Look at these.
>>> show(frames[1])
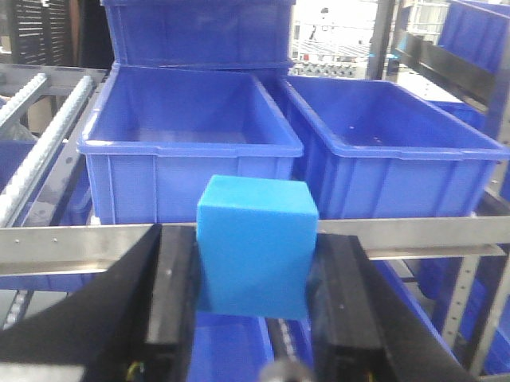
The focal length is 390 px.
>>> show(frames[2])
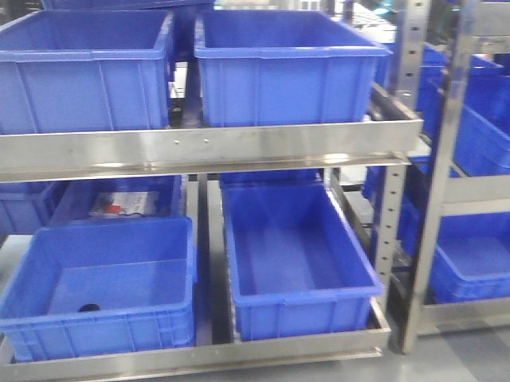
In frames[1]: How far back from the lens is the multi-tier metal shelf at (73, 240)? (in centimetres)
63.5 centimetres

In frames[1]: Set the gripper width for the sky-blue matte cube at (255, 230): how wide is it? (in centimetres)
3.2 centimetres

